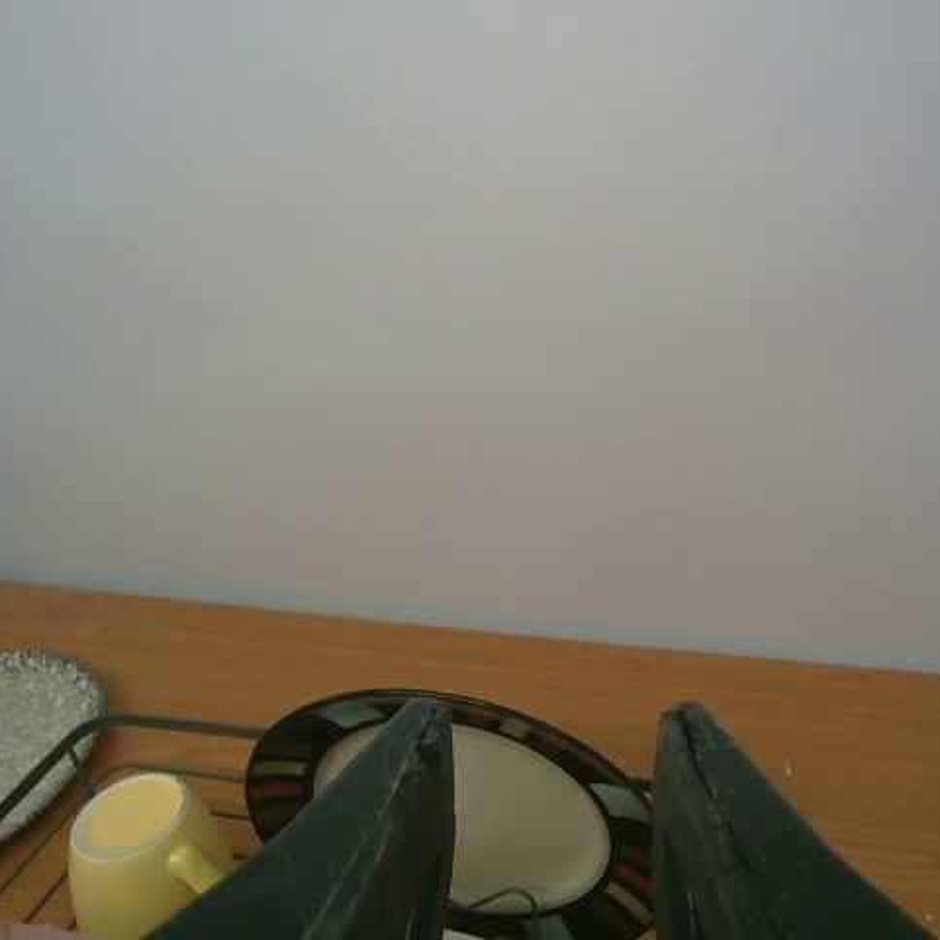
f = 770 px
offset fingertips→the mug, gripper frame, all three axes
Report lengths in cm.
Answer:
left 20.8 cm, then down 28.2 cm, then forward 18.0 cm
